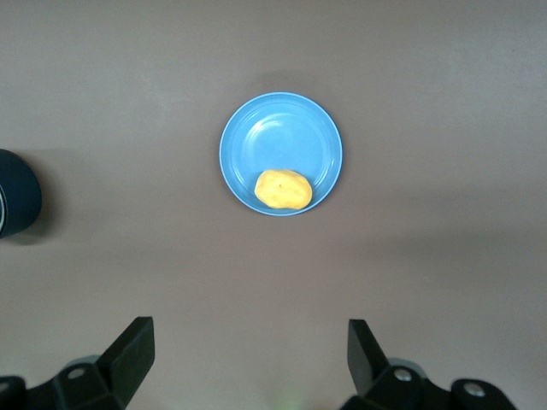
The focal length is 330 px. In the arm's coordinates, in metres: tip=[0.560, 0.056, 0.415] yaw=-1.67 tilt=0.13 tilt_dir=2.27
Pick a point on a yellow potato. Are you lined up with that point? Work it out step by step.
Yellow potato: at (282, 188)
Going straight down, the gripper lands at: (286, 195)
Offset right in the picture ≈ -0.006 m
Offset up in the picture ≈ 0.011 m
Picture right, in the arm's axes = (cos(yaw), sin(yaw)) = (cos(-1.67), sin(-1.67)) = (-0.099, -0.995)
Picture up, in the arm's axes = (-sin(yaw), cos(yaw)) = (0.995, -0.099)
Move = offset right × picture right + offset up × picture up = -0.006 × (-0.099, -0.995) + 0.011 × (0.995, -0.099) = (0.012, 0.005) m
New position = tip + move = (0.560, 0.056) + (0.012, 0.005) = (0.572, 0.061) m
Length of the move = √(0.012² + 0.005²) = 0.013 m
Lined up (within 0.02 m)? 0.013 < 0.02, so yes
